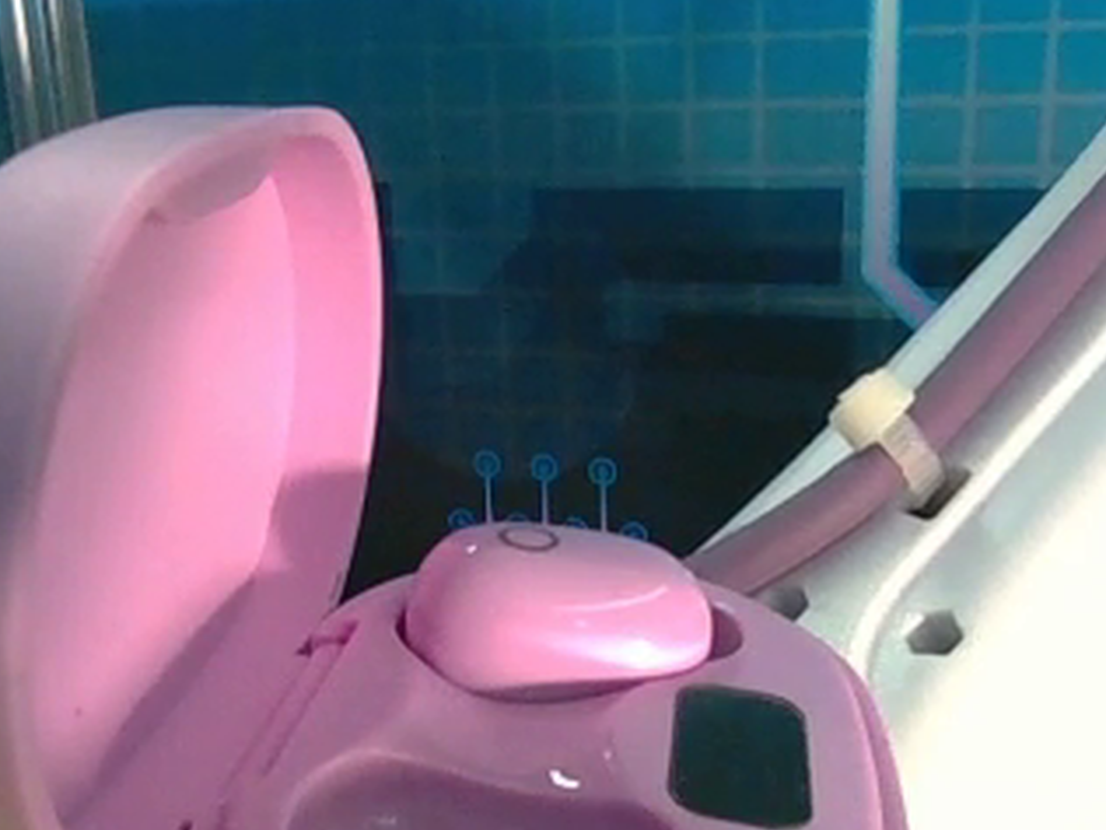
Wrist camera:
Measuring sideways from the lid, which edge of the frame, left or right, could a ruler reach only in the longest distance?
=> right
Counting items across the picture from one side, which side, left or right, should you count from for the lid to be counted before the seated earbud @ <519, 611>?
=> left
